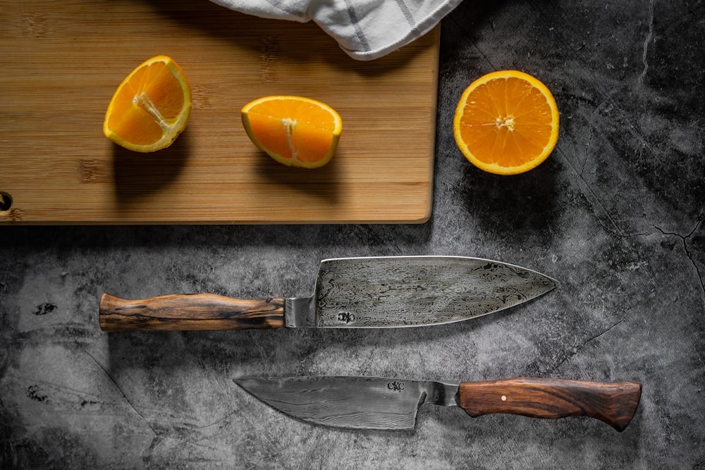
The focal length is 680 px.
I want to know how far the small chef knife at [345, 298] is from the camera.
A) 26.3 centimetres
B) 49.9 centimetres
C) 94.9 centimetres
B

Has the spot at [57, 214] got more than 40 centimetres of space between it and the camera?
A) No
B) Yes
B

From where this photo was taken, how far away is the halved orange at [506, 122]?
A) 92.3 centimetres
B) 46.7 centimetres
B

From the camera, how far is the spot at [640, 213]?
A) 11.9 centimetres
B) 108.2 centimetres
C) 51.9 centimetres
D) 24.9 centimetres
C

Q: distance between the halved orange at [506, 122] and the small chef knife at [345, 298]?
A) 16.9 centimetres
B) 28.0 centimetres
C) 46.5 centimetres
A

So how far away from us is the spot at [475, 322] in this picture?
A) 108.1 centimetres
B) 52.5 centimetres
B

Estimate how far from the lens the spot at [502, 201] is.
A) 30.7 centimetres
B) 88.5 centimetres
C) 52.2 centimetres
C

